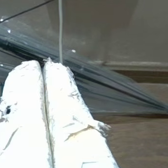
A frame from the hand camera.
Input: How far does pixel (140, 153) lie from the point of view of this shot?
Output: 83.9 centimetres
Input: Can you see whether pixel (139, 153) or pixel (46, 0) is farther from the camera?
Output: pixel (139, 153)
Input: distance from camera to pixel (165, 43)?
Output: 84.8 centimetres
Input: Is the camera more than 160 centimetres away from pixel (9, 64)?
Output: no
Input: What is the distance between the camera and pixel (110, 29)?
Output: 79.4 centimetres
